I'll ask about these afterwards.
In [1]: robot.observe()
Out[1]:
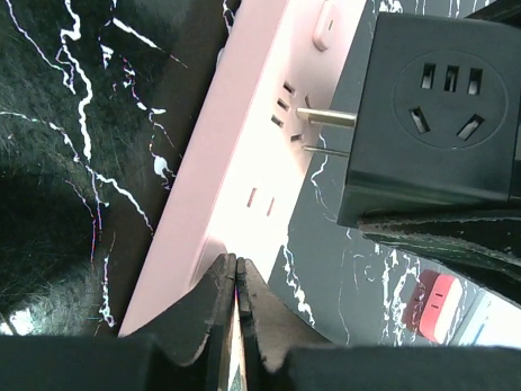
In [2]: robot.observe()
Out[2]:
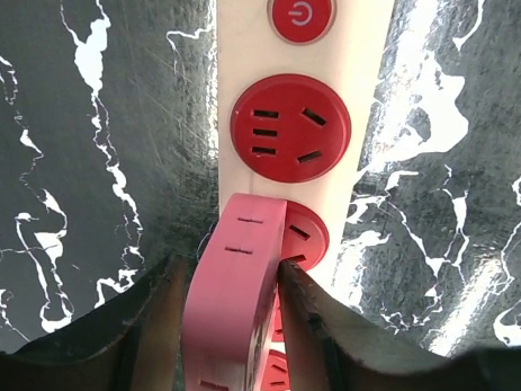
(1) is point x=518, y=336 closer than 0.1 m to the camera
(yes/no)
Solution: No
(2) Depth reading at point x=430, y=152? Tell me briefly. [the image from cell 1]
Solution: It's roughly 0.124 m from the lens.
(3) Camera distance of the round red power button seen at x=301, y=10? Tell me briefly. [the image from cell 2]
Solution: Depth: 0.111 m.
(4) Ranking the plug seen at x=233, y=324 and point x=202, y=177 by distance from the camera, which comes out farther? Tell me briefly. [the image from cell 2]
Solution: Looks like point x=202, y=177.
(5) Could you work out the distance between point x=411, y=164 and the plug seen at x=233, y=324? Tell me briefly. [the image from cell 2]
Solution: I get 0.103 m.
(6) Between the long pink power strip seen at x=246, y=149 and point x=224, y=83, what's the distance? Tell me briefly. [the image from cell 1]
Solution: 0.027 m or so.
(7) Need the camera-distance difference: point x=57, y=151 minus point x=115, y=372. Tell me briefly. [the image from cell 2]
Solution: 0.122 m, approximately.
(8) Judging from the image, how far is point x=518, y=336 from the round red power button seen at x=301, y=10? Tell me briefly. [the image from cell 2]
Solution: roughly 0.208 m
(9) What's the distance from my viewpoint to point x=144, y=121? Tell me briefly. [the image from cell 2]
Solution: About 0.172 m from the camera.
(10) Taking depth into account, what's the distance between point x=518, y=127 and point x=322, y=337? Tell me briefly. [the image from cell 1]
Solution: ~0.085 m
